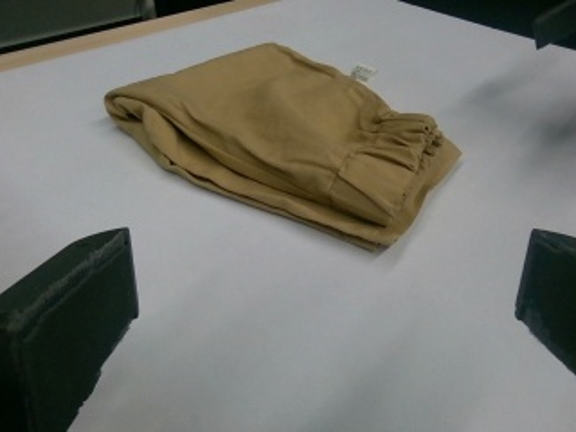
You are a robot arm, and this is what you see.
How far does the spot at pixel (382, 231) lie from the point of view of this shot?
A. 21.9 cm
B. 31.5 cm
A

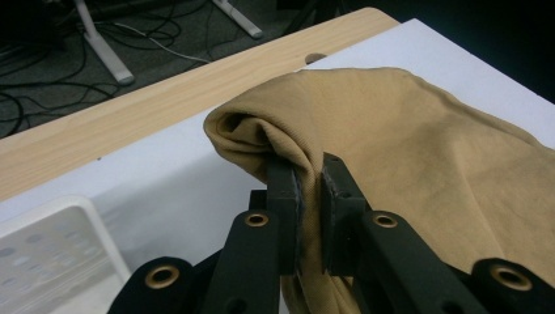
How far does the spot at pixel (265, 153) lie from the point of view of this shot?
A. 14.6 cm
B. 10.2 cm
B

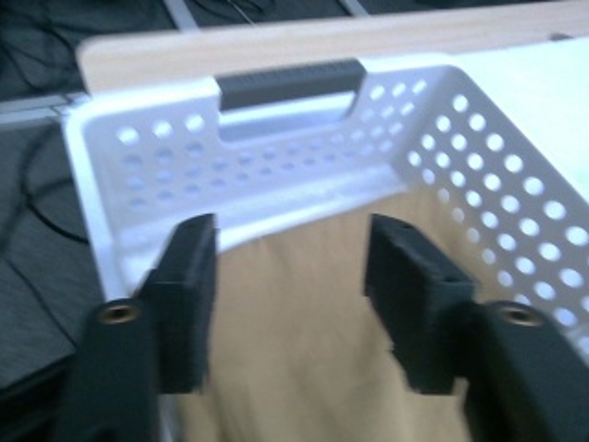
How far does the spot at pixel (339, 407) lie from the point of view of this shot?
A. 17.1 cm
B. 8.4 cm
A

